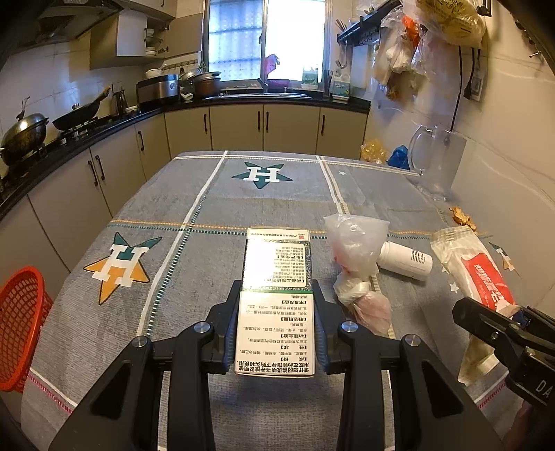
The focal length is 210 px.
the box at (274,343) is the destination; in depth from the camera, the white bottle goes closer
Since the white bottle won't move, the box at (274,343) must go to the right in the image to meet it.
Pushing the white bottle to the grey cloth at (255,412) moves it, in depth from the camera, closer
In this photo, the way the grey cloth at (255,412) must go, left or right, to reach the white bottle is right.
